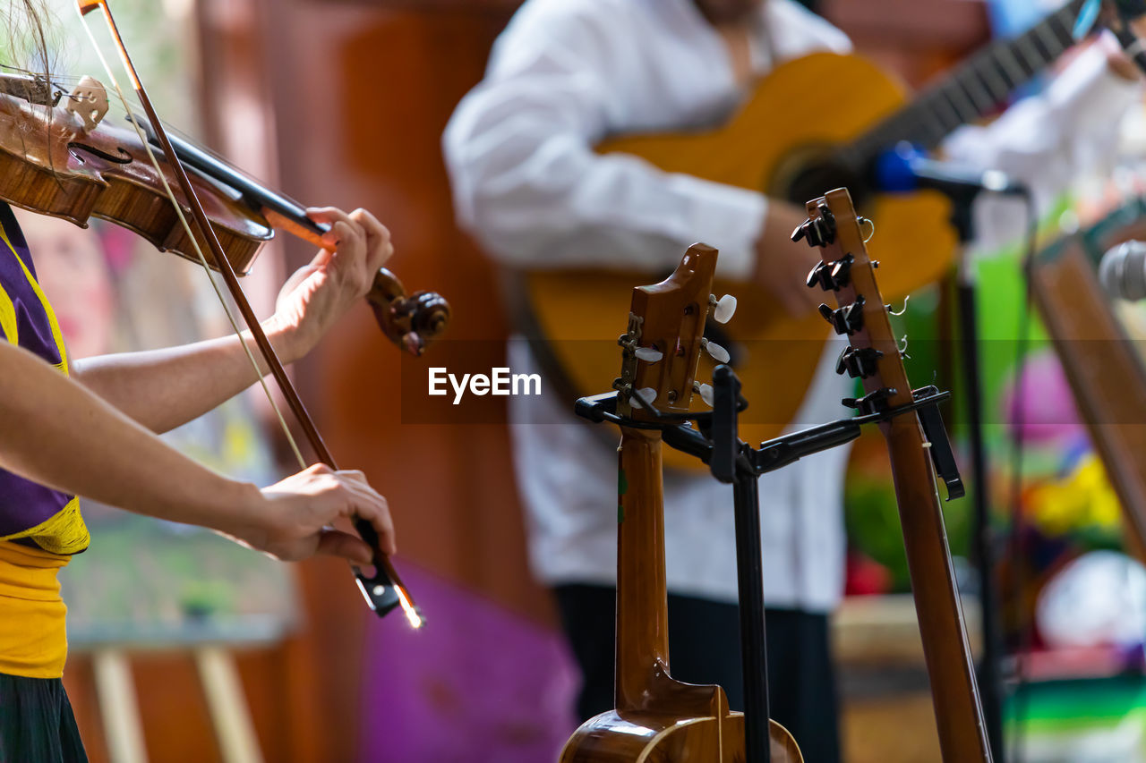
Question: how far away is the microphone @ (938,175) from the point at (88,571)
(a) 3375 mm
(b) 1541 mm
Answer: b

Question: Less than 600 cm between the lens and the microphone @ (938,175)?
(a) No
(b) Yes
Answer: b

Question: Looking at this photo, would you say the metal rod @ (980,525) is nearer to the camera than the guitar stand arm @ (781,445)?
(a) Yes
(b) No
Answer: b

